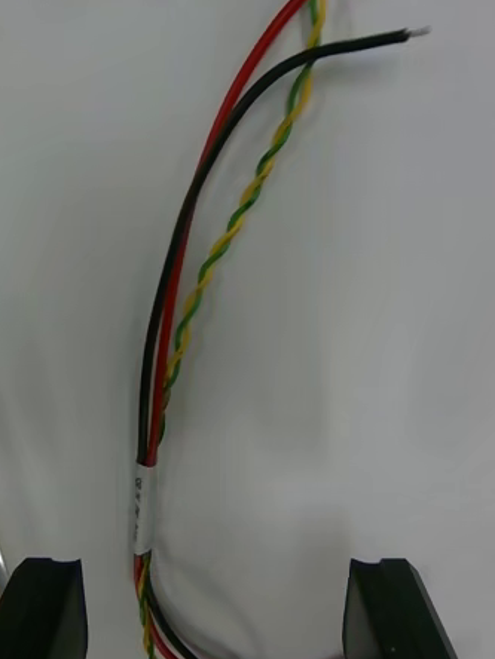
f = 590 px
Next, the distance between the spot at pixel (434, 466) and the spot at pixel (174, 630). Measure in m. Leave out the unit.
0.072
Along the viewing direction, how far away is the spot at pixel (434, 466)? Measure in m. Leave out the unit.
0.127
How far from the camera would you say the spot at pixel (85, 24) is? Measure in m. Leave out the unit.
0.093
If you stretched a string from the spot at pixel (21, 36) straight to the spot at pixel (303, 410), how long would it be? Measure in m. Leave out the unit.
0.086
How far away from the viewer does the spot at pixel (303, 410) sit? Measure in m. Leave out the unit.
0.121
